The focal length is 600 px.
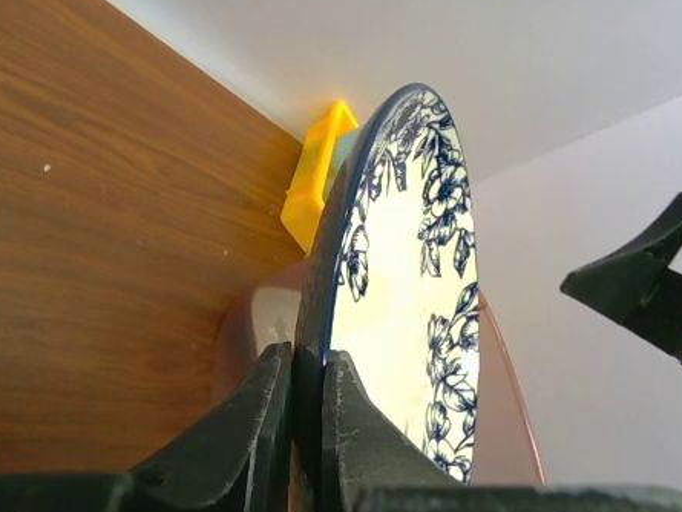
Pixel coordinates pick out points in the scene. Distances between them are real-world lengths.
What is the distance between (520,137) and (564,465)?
0.52m

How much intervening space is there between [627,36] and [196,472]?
90.6cm

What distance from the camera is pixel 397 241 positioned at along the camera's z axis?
0.838 feet

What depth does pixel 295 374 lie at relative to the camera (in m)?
0.12

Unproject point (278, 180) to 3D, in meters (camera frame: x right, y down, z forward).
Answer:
(-0.075, -0.090, 0.715)

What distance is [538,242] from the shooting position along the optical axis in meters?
1.01

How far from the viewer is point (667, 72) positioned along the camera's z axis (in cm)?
90.6

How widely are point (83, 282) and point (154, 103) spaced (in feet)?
0.70

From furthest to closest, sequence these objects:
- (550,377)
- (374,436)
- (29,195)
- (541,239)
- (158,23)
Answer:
(541,239) → (550,377) → (158,23) → (29,195) → (374,436)

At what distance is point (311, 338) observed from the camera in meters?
0.13

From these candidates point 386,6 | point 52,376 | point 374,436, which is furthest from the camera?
point 386,6

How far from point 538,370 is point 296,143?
52.6cm

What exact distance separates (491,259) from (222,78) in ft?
1.87

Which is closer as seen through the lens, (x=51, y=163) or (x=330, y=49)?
(x=51, y=163)

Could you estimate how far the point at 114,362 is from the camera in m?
0.41

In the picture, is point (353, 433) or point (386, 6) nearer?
point (353, 433)

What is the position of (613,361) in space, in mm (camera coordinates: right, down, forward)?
(416, 160, 904)

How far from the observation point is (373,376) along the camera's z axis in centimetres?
23.9

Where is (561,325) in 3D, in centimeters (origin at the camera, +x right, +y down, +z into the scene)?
(35.4, 11.2, 95.6)

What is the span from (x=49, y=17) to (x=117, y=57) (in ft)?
0.22

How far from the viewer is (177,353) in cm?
46.8

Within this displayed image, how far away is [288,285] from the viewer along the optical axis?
586 millimetres

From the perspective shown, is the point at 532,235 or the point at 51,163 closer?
the point at 51,163
